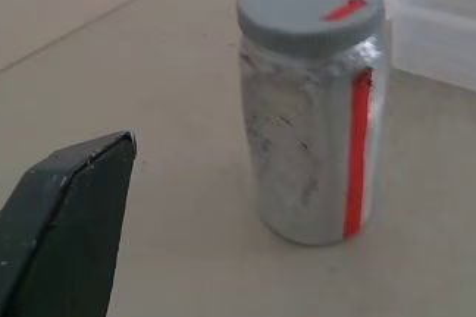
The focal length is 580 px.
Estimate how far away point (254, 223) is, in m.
0.259
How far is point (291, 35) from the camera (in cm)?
18.7
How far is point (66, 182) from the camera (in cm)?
7.5
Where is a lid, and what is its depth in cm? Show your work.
Location: (309, 6)
Edge pixels: (237, 8), (382, 8)
Span in pixels = 382 − 237 = 145 px
Physical span ≈ 4.9 cm
Distance from the camera = focal length × physical span / span in pixels = 580 × 4.9 / 145 = 19.6 cm
